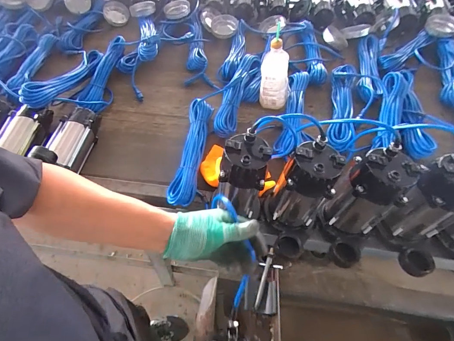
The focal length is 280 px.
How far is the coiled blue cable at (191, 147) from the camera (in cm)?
77.4
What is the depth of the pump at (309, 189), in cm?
56.9
